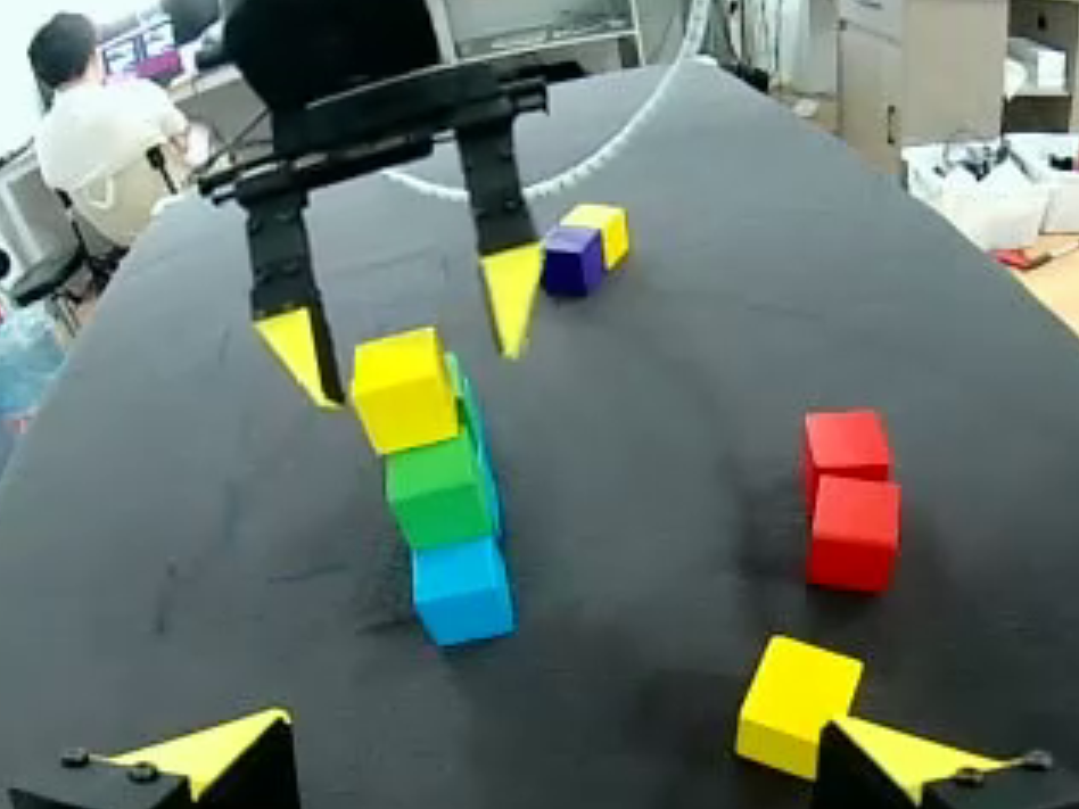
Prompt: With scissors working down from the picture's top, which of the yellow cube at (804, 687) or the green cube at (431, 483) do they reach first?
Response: the green cube

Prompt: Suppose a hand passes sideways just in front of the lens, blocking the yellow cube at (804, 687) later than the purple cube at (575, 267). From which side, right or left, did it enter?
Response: left

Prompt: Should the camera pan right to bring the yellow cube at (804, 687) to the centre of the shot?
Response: yes

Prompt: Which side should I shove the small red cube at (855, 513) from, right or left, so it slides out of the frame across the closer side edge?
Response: left

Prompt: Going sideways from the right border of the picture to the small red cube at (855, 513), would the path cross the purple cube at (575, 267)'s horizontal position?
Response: no

